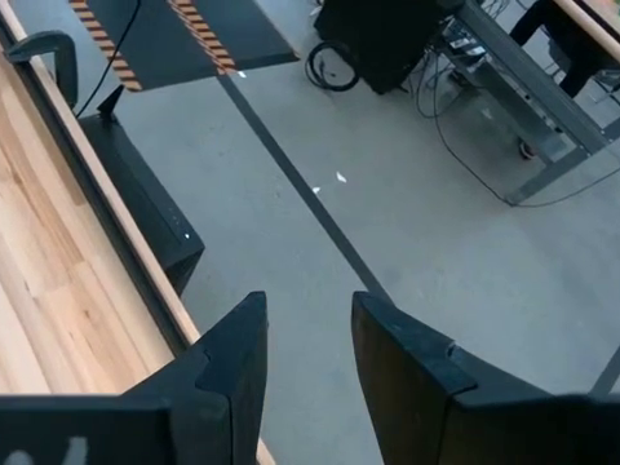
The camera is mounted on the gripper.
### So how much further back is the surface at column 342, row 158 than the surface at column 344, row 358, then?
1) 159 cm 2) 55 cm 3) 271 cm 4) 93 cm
2

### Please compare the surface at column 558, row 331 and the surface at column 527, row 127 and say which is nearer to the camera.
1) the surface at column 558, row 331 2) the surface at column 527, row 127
1

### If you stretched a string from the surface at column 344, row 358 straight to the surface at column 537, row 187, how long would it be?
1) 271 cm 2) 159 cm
2

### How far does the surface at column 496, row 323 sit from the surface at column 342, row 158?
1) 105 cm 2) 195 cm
1

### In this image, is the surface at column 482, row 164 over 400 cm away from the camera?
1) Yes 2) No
2

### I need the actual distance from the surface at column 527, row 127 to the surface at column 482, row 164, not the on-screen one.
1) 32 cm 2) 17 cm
1

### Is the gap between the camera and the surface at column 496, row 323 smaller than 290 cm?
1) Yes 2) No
1

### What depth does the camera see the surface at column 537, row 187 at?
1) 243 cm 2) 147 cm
1

